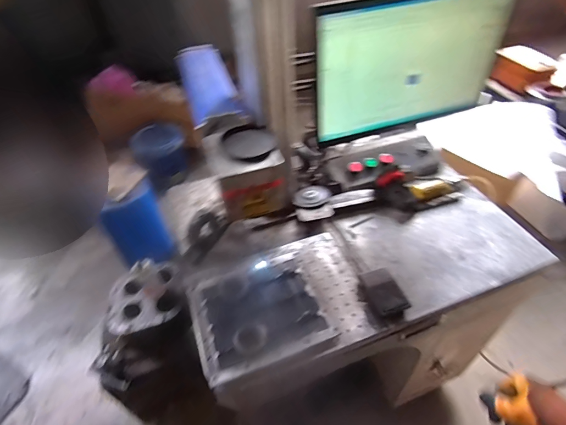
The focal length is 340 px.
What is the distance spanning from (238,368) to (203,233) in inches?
12.20

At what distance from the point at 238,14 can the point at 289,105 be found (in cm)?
19.0

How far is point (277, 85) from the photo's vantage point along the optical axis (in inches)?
25.83

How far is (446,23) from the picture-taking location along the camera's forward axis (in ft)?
2.27

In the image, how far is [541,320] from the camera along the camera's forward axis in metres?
1.41

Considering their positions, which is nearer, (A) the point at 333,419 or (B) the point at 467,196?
(B) the point at 467,196

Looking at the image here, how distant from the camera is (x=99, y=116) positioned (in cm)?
206.2

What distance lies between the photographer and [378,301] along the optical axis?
708 millimetres

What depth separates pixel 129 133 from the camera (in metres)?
2.12

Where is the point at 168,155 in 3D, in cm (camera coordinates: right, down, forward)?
(-68.5, -34.5, 208.0)

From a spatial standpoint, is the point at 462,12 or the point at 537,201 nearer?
the point at 462,12

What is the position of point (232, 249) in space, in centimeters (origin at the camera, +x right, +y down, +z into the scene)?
(-11.8, 8.6, 80.9)

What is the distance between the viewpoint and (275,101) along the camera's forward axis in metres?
0.67

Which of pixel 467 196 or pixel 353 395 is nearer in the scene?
pixel 467 196

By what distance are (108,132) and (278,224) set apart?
1.68 meters

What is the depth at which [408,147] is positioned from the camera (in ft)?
3.22

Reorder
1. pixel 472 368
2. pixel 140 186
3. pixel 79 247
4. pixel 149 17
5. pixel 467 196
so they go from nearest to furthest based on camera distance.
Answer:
pixel 467 196 → pixel 472 368 → pixel 140 186 → pixel 79 247 → pixel 149 17

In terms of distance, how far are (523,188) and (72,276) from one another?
2350mm

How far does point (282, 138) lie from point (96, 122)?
1.78 meters

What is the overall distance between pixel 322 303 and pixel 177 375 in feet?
2.87

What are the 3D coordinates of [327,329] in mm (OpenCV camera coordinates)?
(82, 214, 642)

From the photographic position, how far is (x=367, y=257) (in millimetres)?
789

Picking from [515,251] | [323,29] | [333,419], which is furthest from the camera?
[333,419]
